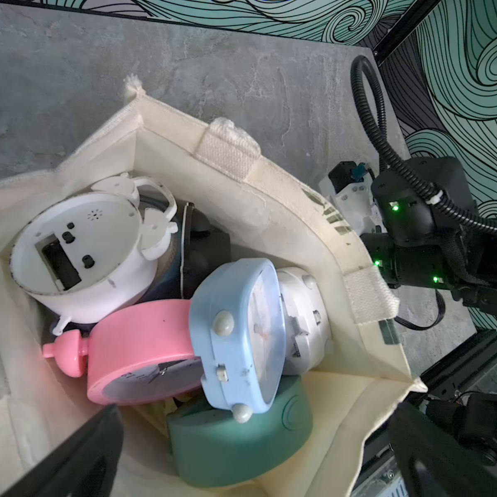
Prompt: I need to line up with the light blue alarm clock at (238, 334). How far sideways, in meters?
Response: left by 0.011 m

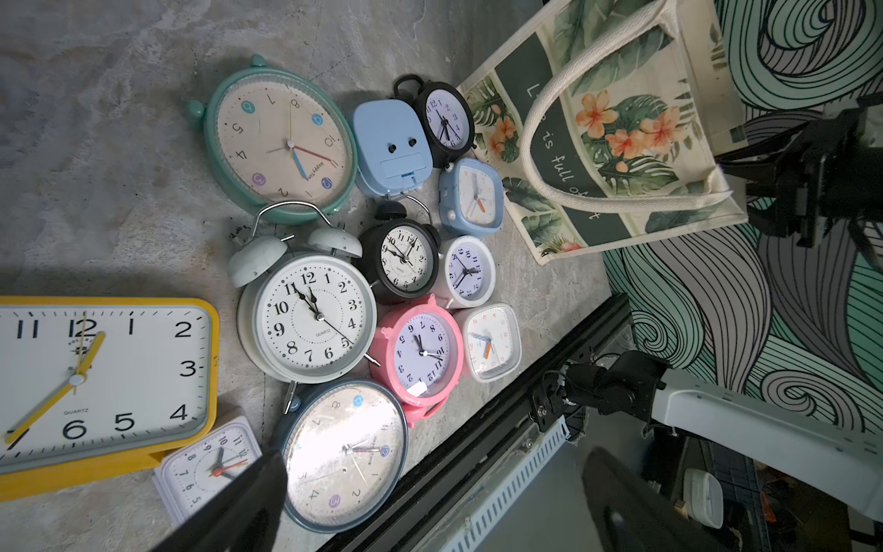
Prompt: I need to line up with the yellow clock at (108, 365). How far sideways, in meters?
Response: left by 0.215 m

